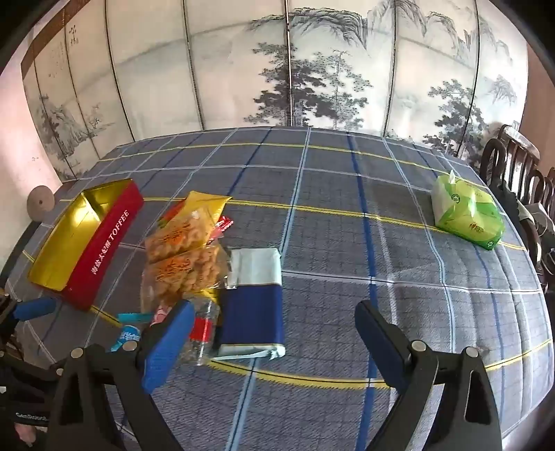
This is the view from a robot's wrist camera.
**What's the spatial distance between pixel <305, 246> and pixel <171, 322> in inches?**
about 7 inches

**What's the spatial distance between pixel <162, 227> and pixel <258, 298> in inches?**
about 6 inches

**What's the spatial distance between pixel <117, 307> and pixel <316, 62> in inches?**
about 41 inches

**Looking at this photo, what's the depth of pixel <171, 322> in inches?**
about 3 inches

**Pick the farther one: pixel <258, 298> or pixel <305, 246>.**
pixel <305, 246>

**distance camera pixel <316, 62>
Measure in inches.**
about 26 inches

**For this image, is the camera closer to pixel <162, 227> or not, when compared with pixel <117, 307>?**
no

